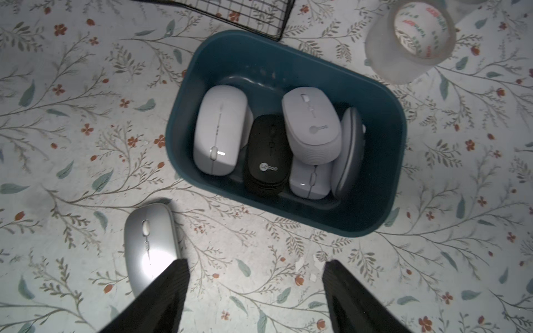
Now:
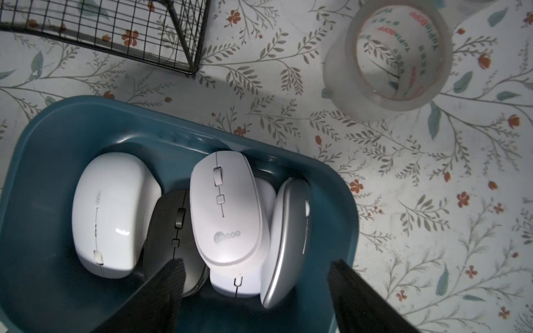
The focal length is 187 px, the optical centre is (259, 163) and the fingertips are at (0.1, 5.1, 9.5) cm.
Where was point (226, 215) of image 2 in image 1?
[316, 116]
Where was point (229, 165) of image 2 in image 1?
[311, 93]
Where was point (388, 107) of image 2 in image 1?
[418, 62]
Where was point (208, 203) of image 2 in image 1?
[301, 111]
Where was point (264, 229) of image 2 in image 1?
[341, 130]
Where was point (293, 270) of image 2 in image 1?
[356, 169]
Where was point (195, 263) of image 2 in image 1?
[284, 161]
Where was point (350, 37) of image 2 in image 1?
[391, 16]
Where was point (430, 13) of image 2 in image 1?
[440, 8]
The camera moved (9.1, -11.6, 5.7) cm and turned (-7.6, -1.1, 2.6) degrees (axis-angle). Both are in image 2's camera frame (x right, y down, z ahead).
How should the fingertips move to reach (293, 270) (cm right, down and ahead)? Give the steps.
Match in image 1: (356, 169)
Lens distortion: small
Without the rotation = (356, 169) rotated by (7.6, 1.1, -2.6) degrees = (361, 139)
Shift in y = 139 - 270 = -131 px
Pixels from centre = 139 - 163 = -24 px
Depth = (focal length × move down - pixels from centre × move ahead) / shift = (187 × (-11.6) - (-24) × 5.7) / (-131) = (-2169.2 - (-136.8)) / (-131) = -2032.4 / (-131) = 15.5 cm
Right of the camera ≈ 2.8 cm
Down from the camera ≈ 8.3 cm
From the fingertips = (right, down, depth) - fingertips = (2.8, 8.3, 15.5) - (0.1, 5.1, 9.5) = (2.7, 3.2, 6.0) cm
If I closed now, would that point be between the fingertips? no
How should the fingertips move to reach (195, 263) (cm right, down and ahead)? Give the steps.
Match in image 1: (284, 161)
Lens distortion: small
Without the rotation = (284, 161) rotated by (7.6, 1.1, -2.6) degrees = (287, 135)
Shift in y = 135 - 263 = -128 px
Pixels from centre = 135 - 163 = -28 px
Depth = (focal length × move down - pixels from centre × move ahead) / shift = (187 × (-11.6) - (-28) × 5.7) / (-128) = (-2169.2 - (-159.6)) / (-128) = -2009.6 / (-128) = 15.7 cm
Right of the camera ≈ -5.4 cm
Down from the camera ≈ 7.9 cm
From the fingertips = (right, down, depth) - fingertips = (-5.4, 7.9, 15.7) - (0.1, 5.1, 9.5) = (-5.5, 2.8, 6.2) cm
If I closed now, would that point be between the fingertips? no
